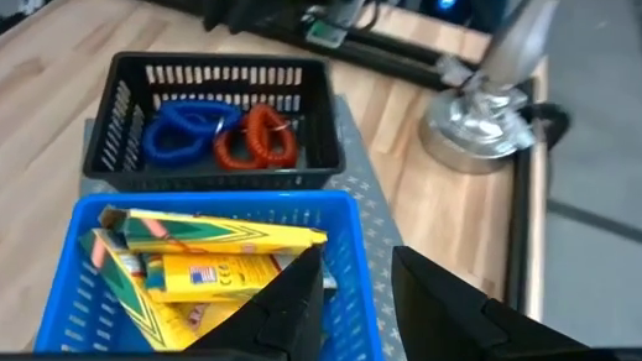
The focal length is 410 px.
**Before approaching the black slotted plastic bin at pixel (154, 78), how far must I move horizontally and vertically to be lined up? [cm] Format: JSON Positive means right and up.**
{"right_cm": -14.4, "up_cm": 3.6}

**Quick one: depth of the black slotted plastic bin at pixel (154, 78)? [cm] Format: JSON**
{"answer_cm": 30.8}

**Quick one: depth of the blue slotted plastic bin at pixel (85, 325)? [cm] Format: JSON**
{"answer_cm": 20.8}

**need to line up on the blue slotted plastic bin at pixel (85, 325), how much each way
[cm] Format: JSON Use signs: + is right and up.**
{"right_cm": -13.6, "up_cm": -7.8}

